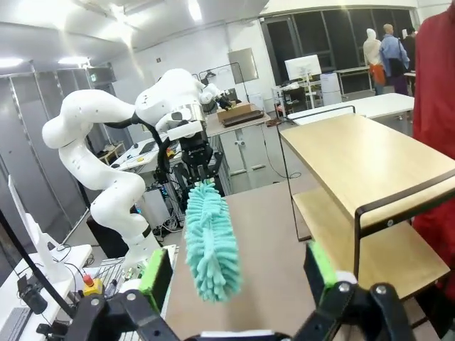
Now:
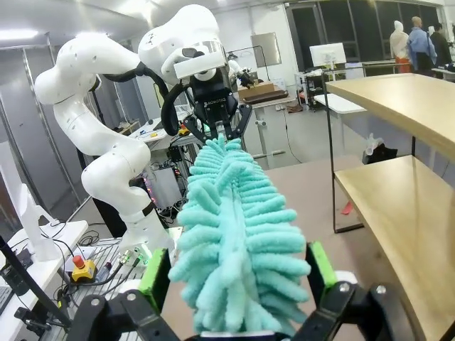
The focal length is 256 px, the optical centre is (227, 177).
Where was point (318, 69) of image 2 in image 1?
[294, 83]
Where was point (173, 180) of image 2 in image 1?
[161, 201]
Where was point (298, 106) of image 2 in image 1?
[276, 119]
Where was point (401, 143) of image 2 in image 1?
hidden
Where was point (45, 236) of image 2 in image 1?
[55, 260]
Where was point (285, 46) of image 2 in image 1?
[261, 61]
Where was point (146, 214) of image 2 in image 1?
[145, 236]
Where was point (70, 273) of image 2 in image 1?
[80, 291]
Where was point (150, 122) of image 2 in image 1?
[135, 146]
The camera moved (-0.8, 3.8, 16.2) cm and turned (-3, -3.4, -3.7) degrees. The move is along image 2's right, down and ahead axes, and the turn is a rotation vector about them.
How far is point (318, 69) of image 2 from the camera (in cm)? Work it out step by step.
Match in image 1: (294, 83)
Lens distortion: too large to triangulate
Depth ≈ 468.0 cm
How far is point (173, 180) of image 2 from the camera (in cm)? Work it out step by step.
Match in image 1: (161, 201)
Lens distortion: small
Corrected for the turn = (161, 201) rotated by (3, 3.4, 3.7) degrees = (176, 184)
Shift in y = 184 − 180 = 4 px, too small to triangulate
Depth ≈ 247.6 cm
